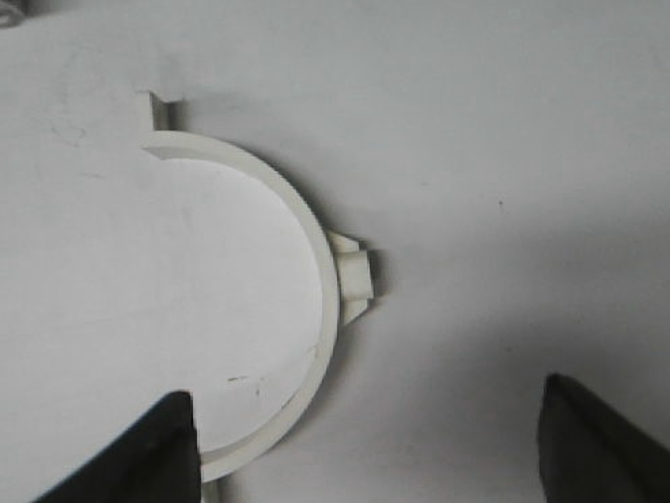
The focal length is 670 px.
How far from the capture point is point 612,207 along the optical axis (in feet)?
0.819

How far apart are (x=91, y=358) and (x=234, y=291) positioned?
0.058m

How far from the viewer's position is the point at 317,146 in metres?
0.256

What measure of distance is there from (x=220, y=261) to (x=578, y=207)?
136mm

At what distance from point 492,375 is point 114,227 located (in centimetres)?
15.2

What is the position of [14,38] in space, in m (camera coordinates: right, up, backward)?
(-0.123, 0.082, -0.265)

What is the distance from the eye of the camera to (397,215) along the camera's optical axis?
0.253 metres

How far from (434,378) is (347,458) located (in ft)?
0.143

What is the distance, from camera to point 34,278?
0.844 feet

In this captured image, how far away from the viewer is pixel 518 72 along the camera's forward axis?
25.5 cm

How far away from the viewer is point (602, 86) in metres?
0.253

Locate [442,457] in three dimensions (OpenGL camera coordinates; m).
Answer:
(0.040, -0.076, -0.245)

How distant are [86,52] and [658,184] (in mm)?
224

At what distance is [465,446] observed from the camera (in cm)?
24.5

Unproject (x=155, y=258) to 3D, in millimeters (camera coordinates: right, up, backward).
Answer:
(-67, -3, -255)

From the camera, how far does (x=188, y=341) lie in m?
0.253

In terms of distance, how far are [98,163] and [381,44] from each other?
4.61 inches

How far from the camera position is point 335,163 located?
0.255 m
